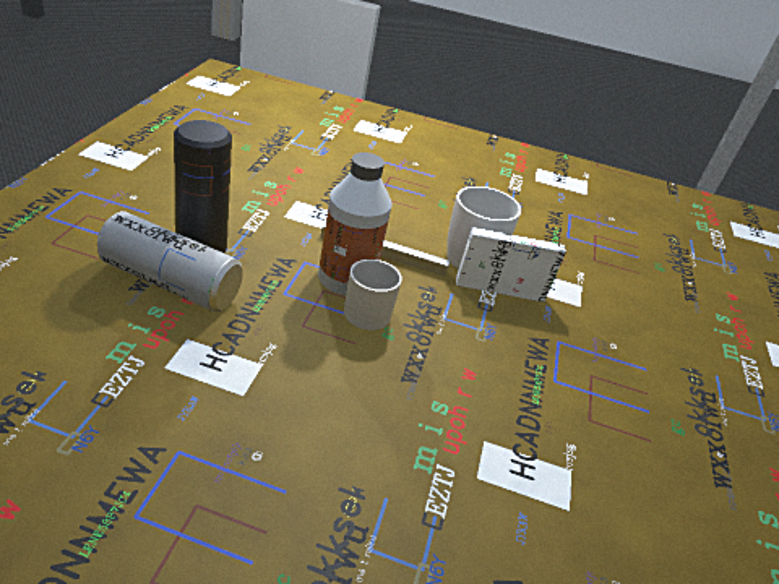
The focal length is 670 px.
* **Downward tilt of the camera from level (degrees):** 37
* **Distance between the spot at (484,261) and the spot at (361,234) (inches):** 5.7
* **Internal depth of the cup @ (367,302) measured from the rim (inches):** 1.6
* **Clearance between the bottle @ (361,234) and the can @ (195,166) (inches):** 3.9
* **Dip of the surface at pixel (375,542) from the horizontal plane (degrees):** 0
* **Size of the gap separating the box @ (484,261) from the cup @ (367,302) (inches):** 3.6
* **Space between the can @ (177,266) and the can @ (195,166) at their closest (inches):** 0.4
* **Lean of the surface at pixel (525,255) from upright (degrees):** 0
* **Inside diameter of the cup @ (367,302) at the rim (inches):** 1.8
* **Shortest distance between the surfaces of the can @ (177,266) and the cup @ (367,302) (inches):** 3.9
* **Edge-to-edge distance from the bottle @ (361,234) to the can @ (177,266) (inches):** 3.3
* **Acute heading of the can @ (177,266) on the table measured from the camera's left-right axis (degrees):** 23
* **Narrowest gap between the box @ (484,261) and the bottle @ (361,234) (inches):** 3.5
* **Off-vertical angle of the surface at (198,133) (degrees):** 89
